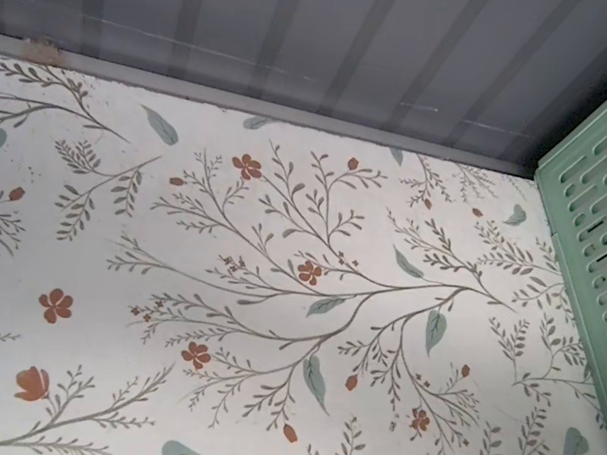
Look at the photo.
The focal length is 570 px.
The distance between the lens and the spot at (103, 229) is 306 millimetres.
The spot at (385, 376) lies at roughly 330 millimetres from the camera.
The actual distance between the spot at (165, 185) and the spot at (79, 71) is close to 86 millimetres.
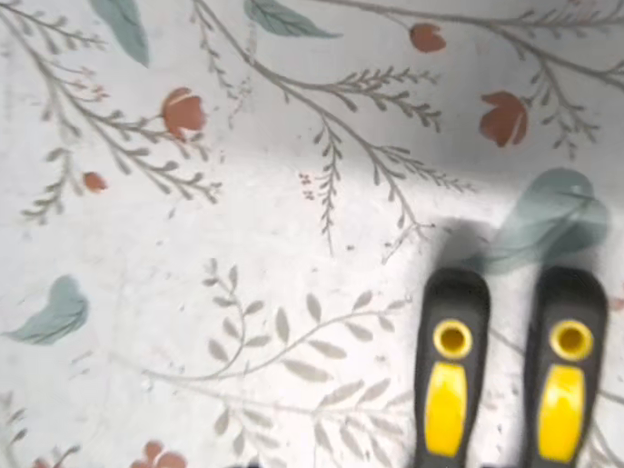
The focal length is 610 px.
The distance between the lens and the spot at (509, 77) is 131 millimetres.
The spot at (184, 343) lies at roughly 170 millimetres from the camera.
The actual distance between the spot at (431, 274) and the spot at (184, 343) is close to 68 millimetres.
